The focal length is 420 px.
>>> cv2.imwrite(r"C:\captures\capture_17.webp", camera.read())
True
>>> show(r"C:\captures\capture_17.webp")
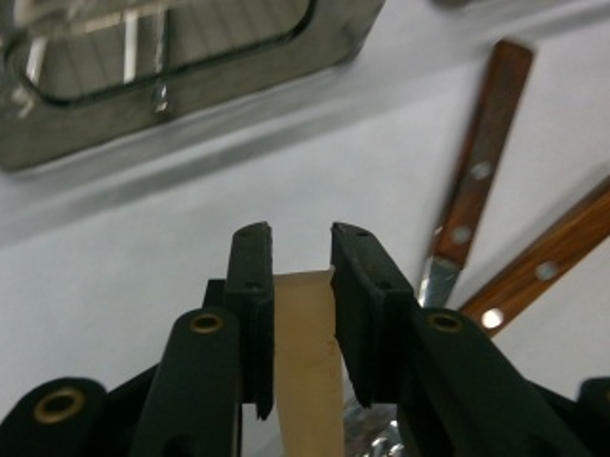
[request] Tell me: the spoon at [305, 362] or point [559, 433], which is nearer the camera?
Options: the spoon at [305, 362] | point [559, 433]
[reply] point [559, 433]
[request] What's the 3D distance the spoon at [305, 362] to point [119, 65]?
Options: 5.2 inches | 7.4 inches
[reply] 5.2 inches
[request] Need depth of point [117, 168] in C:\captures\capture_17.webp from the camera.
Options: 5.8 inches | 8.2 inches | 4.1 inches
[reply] 5.8 inches
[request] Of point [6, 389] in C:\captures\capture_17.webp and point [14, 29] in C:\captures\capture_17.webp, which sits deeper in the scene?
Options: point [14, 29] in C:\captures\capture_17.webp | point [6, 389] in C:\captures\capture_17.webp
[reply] point [6, 389] in C:\captures\capture_17.webp
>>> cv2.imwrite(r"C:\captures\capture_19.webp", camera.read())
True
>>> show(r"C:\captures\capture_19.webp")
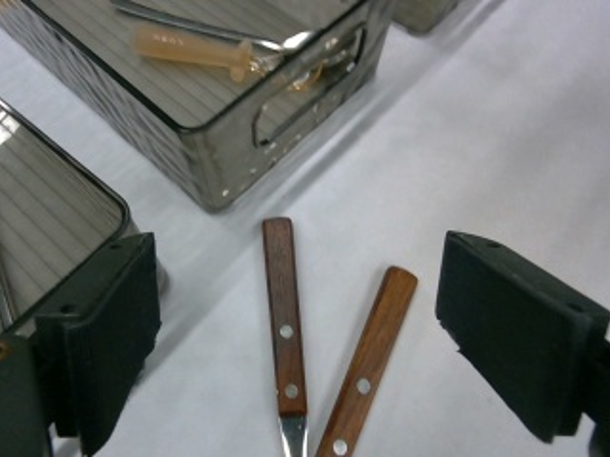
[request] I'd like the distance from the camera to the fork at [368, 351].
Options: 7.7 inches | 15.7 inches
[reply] 7.7 inches
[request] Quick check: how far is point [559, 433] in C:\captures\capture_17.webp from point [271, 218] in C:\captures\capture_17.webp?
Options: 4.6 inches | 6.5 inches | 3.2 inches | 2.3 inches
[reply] 4.6 inches
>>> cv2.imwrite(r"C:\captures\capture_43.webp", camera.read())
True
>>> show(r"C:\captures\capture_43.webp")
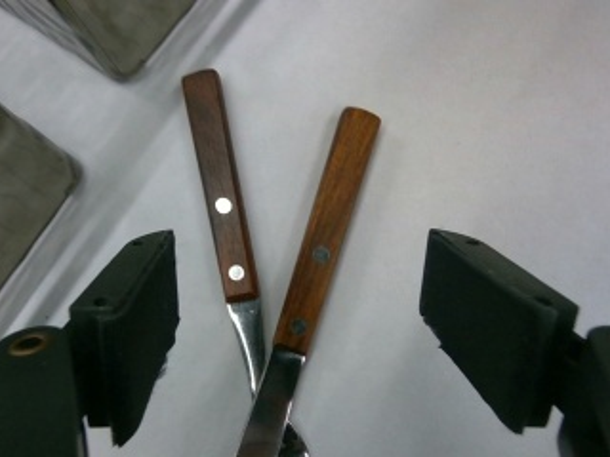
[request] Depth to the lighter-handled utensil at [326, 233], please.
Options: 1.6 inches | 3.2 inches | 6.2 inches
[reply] 6.2 inches
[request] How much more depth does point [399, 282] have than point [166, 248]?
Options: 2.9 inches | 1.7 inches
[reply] 2.9 inches
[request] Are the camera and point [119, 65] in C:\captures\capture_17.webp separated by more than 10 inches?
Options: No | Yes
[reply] No
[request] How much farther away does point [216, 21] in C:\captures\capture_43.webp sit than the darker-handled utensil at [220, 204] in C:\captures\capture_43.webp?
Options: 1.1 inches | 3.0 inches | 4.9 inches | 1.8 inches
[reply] 1.1 inches
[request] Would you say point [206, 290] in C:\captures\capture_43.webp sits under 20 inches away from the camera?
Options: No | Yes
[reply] Yes
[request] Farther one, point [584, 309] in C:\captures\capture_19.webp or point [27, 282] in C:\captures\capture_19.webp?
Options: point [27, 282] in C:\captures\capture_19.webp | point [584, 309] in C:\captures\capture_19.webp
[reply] point [27, 282] in C:\captures\capture_19.webp
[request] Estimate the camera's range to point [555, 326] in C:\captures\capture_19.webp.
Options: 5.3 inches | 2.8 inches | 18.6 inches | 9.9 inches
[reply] 2.8 inches
